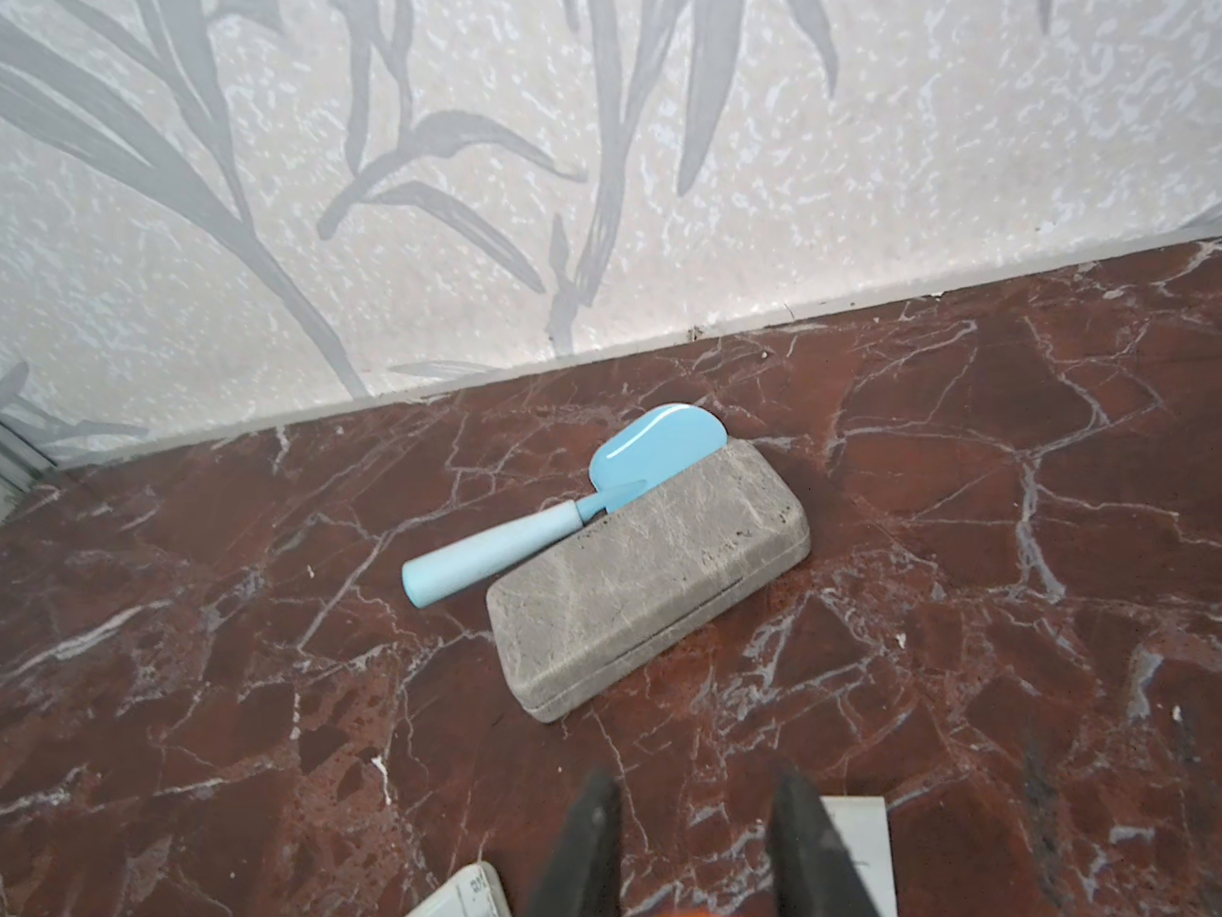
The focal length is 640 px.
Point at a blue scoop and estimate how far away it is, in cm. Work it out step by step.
Location: (676, 433)
Endpoints: (408, 596), (711, 414)
Apparent span = √((711 − 408)² + (596 − 414)²) = 353 px
Physical span ≈ 20.0 cm
Distance from the camera = focal length × physical span ÷ apparent span = 640 × 20.0 ÷ 353 = 36.3 cm
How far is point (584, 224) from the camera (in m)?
0.477
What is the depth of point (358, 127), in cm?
43.9
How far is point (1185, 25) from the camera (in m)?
0.375
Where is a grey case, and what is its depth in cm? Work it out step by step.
Location: (594, 606)
Endpoints: (502, 665), (785, 485)
Apparent span = √((785 − 502)² + (665 − 485)²) = 335 px
Physical span ≈ 15.9 cm
Distance from the camera = focal length × physical span ÷ apparent span = 640 × 15.9 ÷ 335 = 30.4 cm
